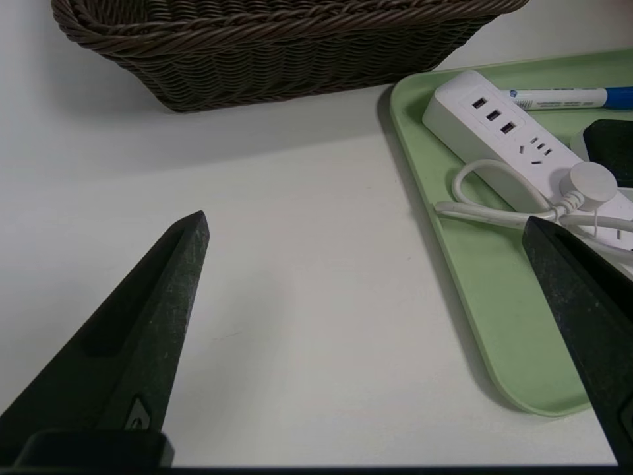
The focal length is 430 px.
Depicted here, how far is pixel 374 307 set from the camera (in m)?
0.271

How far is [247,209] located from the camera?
0.297 metres

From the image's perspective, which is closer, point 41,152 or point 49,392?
point 49,392

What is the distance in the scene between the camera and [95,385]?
0.068m

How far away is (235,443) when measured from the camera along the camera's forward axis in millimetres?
234

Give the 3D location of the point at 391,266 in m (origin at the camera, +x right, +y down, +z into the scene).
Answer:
(0.051, 0.020, 0.284)

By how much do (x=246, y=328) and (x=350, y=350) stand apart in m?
0.065

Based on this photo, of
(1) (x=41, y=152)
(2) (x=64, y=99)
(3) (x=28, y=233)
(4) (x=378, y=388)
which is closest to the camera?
(4) (x=378, y=388)

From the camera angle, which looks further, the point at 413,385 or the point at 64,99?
the point at 64,99

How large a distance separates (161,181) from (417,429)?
233 millimetres

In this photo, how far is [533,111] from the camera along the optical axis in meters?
0.345

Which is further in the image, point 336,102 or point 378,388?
point 336,102

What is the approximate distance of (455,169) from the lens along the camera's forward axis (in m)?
0.317

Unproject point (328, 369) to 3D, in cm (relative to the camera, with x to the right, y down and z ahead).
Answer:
(0.7, 7.9, 25.4)

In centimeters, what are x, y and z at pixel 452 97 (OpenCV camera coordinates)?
(9.9, -10.2, 30.7)

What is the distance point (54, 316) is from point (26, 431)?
22.9 cm

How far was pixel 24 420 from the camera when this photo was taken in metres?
0.063

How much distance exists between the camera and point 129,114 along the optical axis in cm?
32.6

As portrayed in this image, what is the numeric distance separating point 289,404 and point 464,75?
0.263 m

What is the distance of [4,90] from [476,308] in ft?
1.248

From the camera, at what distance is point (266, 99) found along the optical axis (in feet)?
1.094

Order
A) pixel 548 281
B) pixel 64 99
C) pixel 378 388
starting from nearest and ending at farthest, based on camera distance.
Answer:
pixel 548 281
pixel 378 388
pixel 64 99

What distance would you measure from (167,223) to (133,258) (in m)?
0.031
